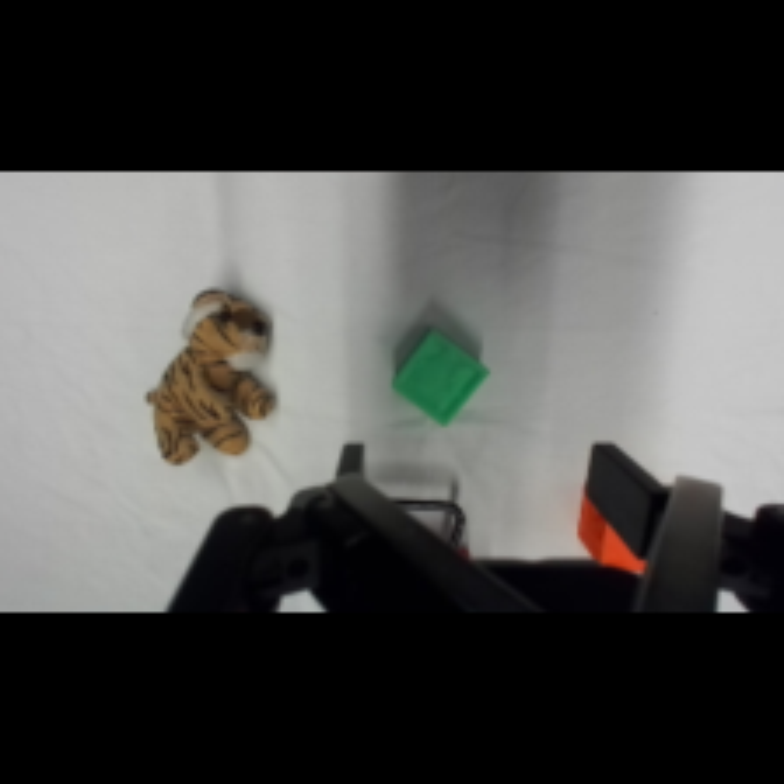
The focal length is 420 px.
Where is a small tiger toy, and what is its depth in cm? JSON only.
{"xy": [211, 393], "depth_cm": 32.7}
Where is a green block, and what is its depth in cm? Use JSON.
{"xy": [439, 376], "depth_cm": 34.8}
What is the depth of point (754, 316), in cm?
36.4
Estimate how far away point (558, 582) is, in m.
0.08
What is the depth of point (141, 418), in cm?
40.2
